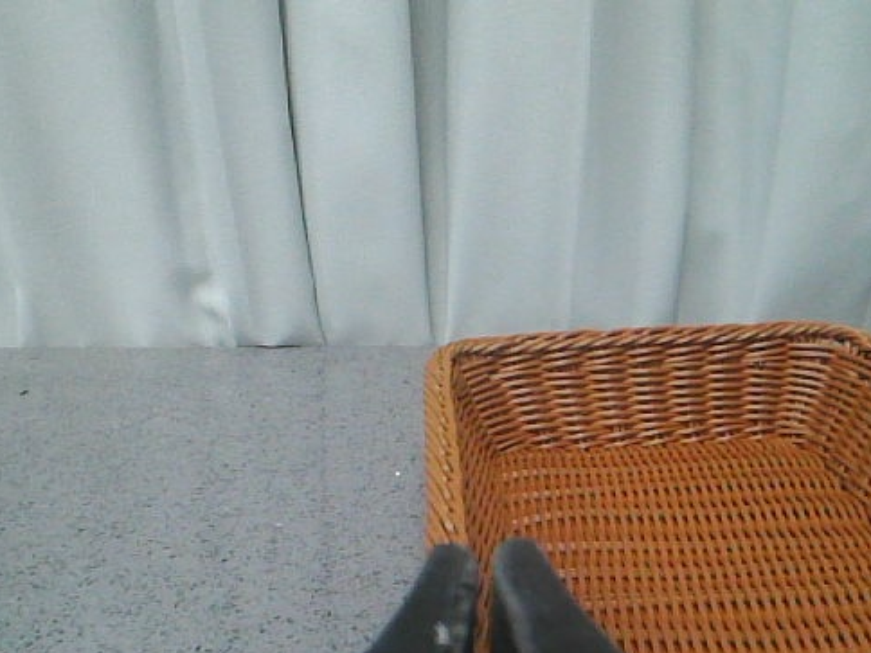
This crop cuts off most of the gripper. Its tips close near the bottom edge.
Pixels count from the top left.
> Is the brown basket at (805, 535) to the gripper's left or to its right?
Right for the brown basket at (805, 535).
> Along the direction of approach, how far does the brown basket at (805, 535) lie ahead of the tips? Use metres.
I'd say 0.255 metres.
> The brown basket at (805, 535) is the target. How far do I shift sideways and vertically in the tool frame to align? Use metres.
You'd move 0.151 metres right and 0.128 metres down.
